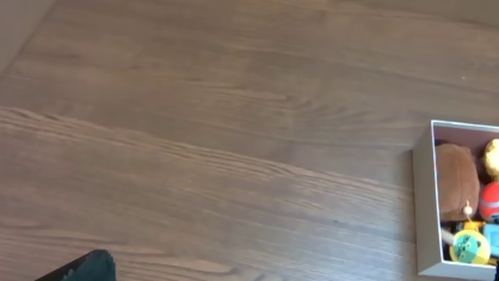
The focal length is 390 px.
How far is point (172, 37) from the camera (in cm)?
69.2
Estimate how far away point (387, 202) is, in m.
0.570
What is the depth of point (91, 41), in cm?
67.9
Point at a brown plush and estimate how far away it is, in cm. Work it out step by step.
Position in the image: (457, 184)
Endpoints: (455, 145), (460, 220)
Span in the image = √((460 - 455)² + (220 - 145)²) = 75 px
Actual span ≈ 10.0 cm
Distance = focal length · actual span / span in the image = 390 · 10.0 / 75 = 52.0 cm
